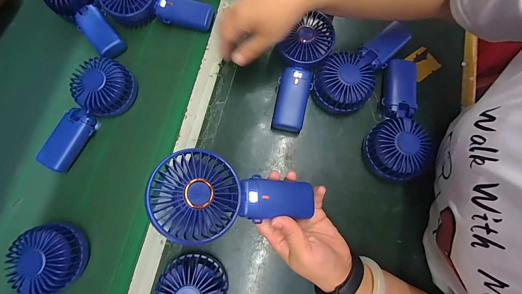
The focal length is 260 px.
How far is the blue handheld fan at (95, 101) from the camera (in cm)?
39.9
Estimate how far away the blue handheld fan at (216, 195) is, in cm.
27.5
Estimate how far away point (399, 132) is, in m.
0.359
